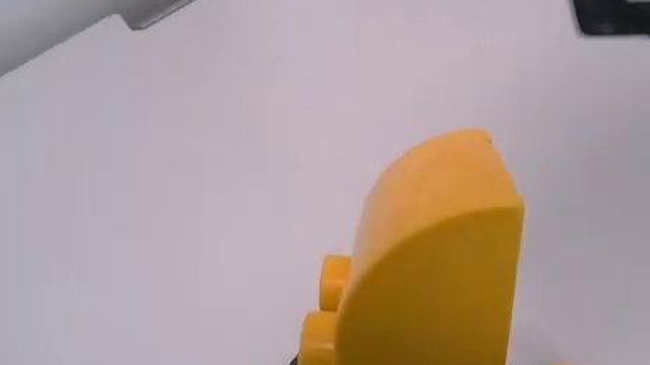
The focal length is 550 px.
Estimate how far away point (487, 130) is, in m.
0.349
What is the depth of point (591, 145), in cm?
33.9
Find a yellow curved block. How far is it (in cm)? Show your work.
Location: (427, 298)
Edge pixels: (338, 312), (508, 332)
Apparent size = sqrt((508 - 338)**2 + (332 - 312)**2) = 171 px
True size ~ 2.0 cm
Distance = focal length * true size / apparent size = 550 * 2.0 / 171 = 6.4 cm
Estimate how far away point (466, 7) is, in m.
0.395
